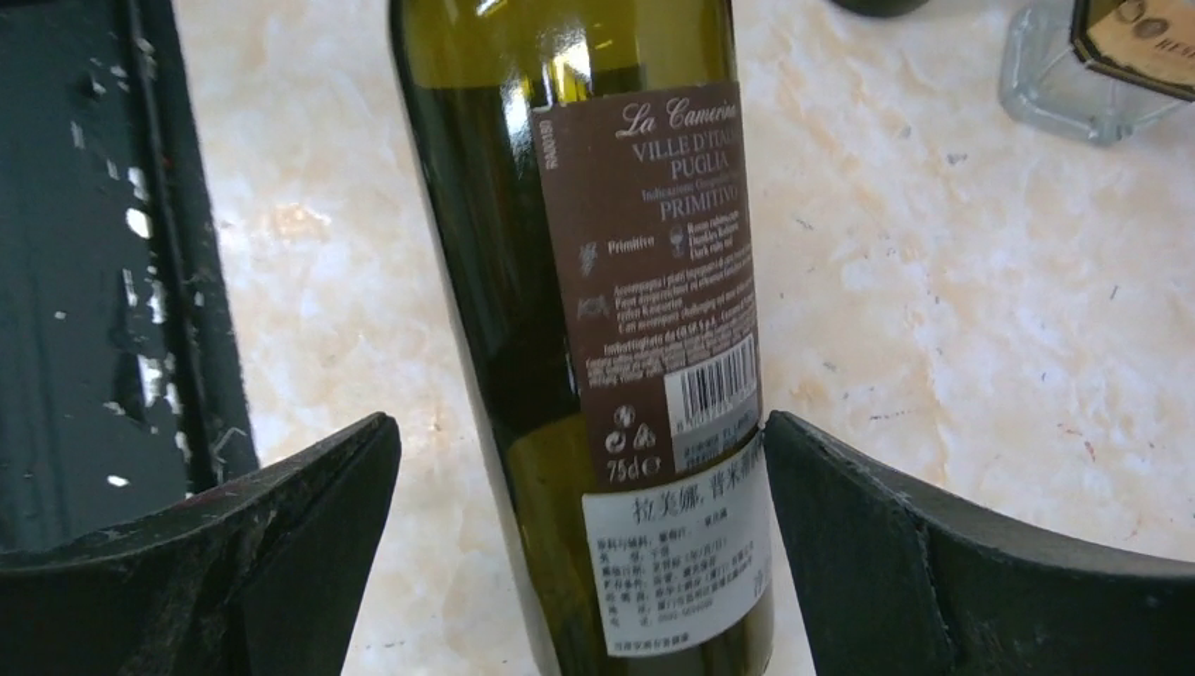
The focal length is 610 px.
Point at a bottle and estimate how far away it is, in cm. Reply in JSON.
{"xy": [574, 109], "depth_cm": 10.7}
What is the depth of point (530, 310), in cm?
12.1
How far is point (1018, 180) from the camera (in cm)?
27.3
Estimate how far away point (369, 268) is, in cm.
23.5
